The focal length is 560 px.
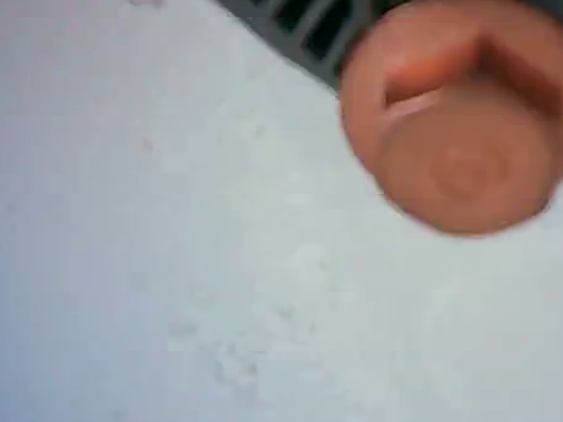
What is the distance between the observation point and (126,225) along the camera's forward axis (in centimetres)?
22.8

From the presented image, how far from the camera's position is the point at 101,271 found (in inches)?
8.81

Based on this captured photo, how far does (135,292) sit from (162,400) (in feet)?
0.145

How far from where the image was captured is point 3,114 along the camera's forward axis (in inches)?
8.78

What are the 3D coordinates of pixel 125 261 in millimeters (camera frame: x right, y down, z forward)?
(-62, 20, 226)

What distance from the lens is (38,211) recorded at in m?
0.221

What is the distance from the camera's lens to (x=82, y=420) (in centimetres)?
21.6

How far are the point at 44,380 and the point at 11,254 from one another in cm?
4.9

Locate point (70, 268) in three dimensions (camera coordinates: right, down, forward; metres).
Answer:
(-0.082, 0.022, 0.222)

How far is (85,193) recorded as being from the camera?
0.226 m

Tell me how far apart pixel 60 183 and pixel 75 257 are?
1.16 inches

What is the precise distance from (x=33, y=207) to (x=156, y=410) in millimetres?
92

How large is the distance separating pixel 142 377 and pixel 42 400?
3.7cm

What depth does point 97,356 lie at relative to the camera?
0.220m

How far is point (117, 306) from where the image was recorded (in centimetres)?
22.4

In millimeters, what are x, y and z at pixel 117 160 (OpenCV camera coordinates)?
(-66, -20, 230)

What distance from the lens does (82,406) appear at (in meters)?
0.217
